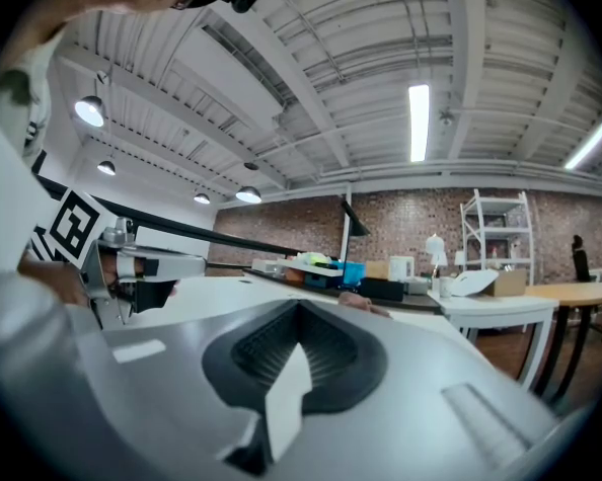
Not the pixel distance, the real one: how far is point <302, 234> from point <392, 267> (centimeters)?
250.2 cm.
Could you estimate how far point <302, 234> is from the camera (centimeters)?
349.7 cm.
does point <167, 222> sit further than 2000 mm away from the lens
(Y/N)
N.
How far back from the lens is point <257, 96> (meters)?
1.364 m.
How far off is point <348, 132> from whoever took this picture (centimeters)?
208.9 cm.
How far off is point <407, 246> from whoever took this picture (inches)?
90.4 in.
